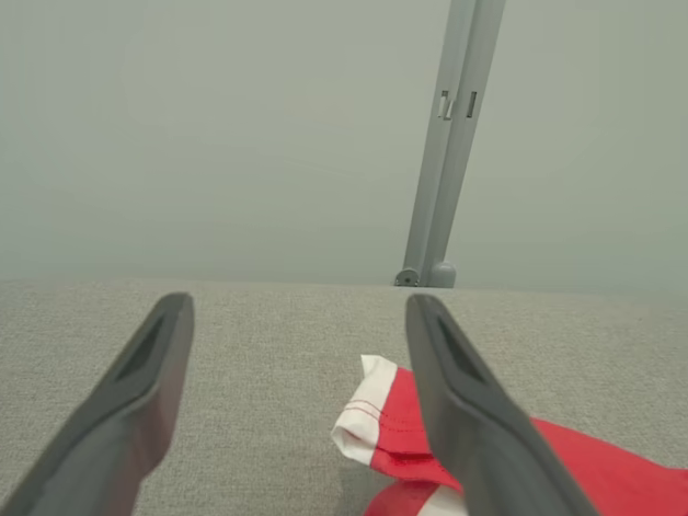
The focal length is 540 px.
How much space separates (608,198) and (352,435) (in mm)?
737

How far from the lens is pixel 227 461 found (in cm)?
28.8

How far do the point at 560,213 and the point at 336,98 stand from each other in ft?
1.24

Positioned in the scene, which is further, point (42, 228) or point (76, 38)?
point (42, 228)

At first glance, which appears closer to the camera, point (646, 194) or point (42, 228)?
point (42, 228)

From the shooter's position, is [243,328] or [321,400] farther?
[243,328]

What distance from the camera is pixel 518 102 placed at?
0.75m

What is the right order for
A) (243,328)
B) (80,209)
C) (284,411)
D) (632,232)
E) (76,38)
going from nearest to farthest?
(284,411)
(243,328)
(76,38)
(80,209)
(632,232)

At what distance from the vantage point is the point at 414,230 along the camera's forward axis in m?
0.80

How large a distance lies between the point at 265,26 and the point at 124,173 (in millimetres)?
264

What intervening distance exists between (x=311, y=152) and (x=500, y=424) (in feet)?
2.20

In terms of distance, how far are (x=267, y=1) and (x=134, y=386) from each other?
25.58 inches

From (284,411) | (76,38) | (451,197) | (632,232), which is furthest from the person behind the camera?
(632,232)

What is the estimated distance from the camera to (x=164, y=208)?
2.394 ft

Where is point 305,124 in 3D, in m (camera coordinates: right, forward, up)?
(-0.051, 0.708, 0.174)

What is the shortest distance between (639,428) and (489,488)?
0.34 metres

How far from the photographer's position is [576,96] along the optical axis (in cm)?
75.7

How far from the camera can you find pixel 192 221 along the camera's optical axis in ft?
2.44

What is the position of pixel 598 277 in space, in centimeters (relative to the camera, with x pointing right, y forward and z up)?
(39.9, 89.1, -3.2)

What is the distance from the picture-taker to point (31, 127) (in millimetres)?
657

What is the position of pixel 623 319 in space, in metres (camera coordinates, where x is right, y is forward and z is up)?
(0.250, 0.507, -0.056)

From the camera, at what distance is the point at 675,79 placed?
0.76 metres

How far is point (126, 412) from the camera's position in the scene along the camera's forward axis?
0.07 metres
